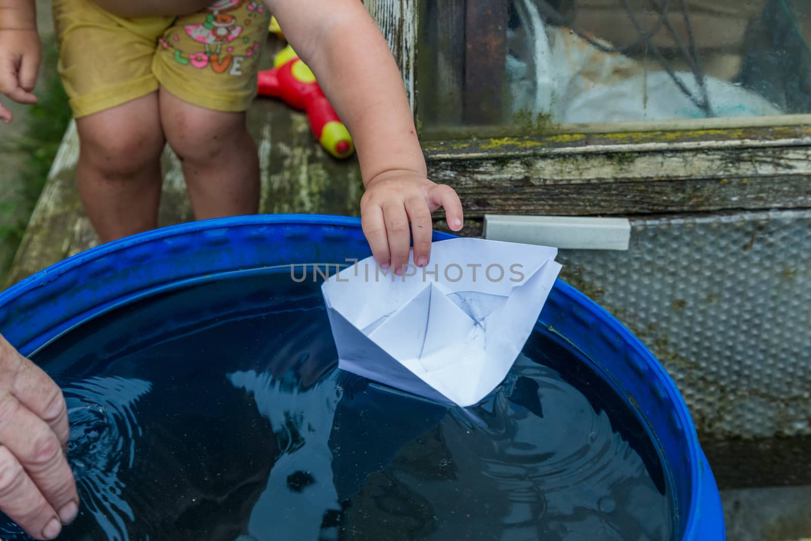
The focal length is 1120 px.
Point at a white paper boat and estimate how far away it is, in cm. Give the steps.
Position in the image: (440, 317)
Edge pixels: (335, 341), (551, 288)
Apparent span = sqrt((551 - 335)^2 + (341 - 288)^2) = 222 px
Physical span: about 16.1 cm
Depth = focal length * physical span / apparent span = 1120 * 16.1 / 222 = 81.2 cm
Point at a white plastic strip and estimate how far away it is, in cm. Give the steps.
Position in the image: (559, 230)
Edge pixels: (484, 227), (630, 235)
Apparent span = sqrt((630 - 484)^2 + (235 - 227)^2) = 146 px
Physical span: about 12.6 cm
Depth = focal length * physical span / apparent span = 1120 * 12.6 / 146 = 96.7 cm
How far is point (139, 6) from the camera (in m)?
1.035
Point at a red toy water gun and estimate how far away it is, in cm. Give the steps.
Position in the image: (306, 101)
Edge pixels: (273, 58), (351, 155)
Apparent span = sqrt((351 - 273)^2 + (155 - 58)^2) = 124 px
Physical span: about 16.1 cm
Depth = focal length * physical span / apparent span = 1120 * 16.1 / 124 = 145.4 cm
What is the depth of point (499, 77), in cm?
95.8
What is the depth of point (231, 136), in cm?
109.9
